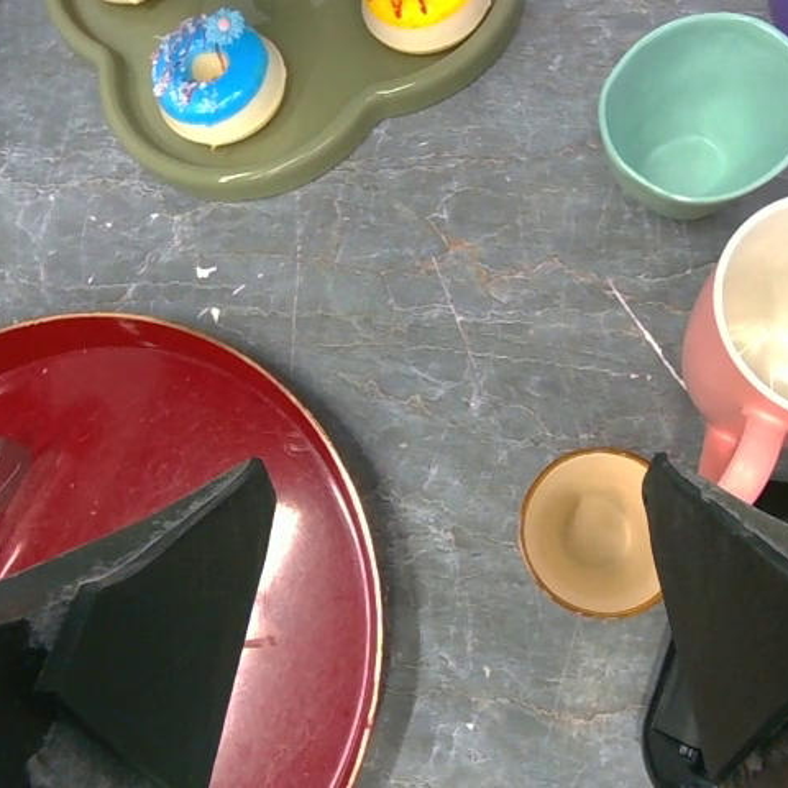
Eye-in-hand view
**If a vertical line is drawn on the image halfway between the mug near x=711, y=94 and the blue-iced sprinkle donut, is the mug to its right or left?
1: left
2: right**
2: right

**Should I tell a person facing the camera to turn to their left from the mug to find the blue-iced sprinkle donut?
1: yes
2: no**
2: no

